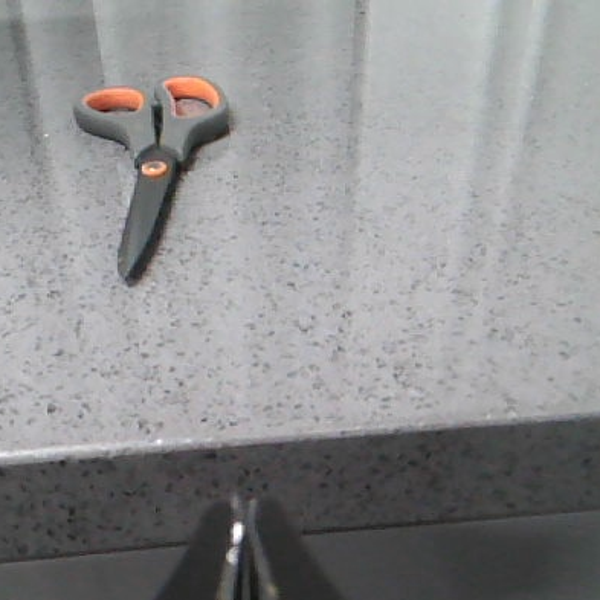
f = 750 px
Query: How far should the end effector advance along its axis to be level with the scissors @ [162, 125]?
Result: 28.1 centimetres
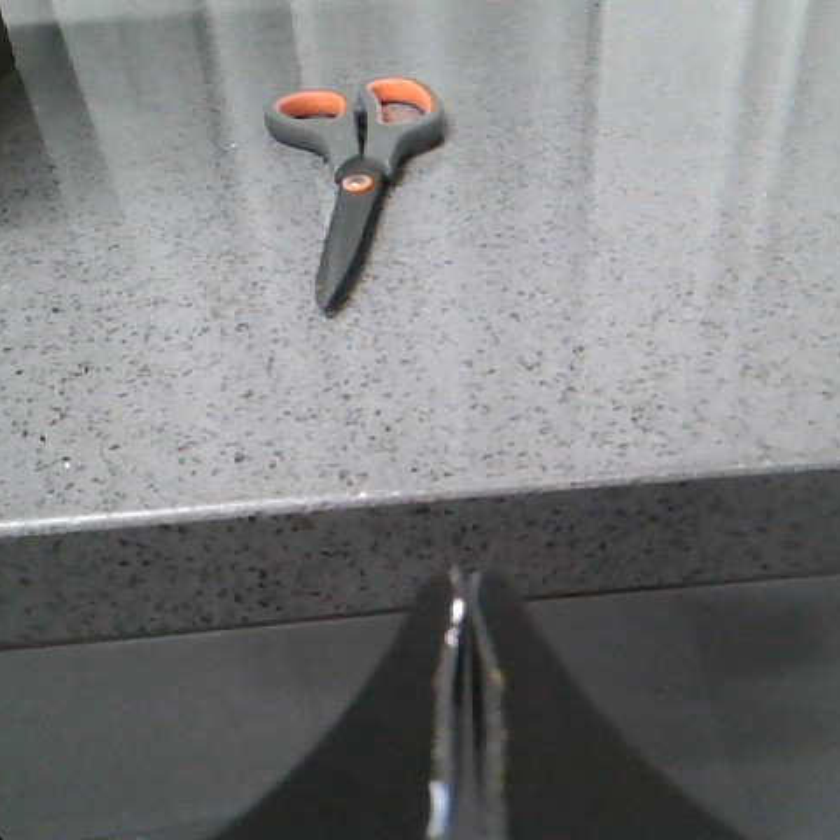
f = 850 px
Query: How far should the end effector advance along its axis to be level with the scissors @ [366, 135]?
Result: 28.2 centimetres
